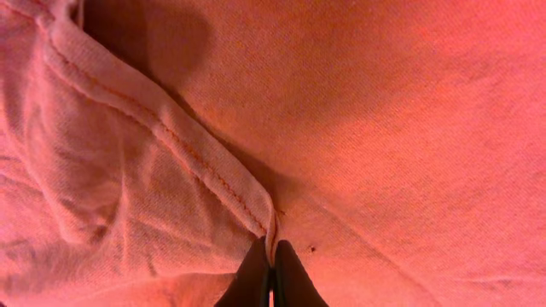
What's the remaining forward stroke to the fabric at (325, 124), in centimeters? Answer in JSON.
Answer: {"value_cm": 1.9}
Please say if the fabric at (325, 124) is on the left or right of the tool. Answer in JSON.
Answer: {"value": "right"}
